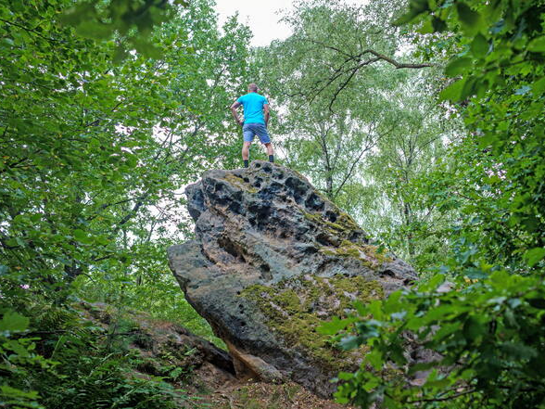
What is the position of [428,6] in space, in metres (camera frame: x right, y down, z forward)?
(0.56, -0.72, 1.33)

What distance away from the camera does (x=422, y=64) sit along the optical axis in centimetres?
871

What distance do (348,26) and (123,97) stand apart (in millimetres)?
6562

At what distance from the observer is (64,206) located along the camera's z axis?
14.2 ft

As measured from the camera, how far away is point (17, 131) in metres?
3.74

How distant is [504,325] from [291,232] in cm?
586

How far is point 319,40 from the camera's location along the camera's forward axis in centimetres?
1132

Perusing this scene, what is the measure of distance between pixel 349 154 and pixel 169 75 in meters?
13.3

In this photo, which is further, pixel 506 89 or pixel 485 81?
pixel 506 89

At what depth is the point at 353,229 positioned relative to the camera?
7.61 m

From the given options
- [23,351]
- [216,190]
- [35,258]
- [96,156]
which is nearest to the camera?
[23,351]

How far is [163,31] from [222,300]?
9.58m

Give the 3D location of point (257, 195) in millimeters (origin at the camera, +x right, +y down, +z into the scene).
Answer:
(-286, -184, 7629)

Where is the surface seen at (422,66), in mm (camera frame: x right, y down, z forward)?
(3342, -3080, 8245)

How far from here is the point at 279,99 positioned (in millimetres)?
15725

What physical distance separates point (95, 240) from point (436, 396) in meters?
2.79

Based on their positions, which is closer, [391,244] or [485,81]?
[485,81]

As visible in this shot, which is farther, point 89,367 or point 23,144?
point 89,367

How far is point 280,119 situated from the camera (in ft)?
58.6

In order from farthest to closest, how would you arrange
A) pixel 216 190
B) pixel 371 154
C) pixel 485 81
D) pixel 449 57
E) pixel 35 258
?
pixel 371 154, pixel 216 190, pixel 449 57, pixel 35 258, pixel 485 81

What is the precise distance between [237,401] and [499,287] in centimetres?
509

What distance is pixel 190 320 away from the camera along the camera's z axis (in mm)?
12788

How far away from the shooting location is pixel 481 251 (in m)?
3.12
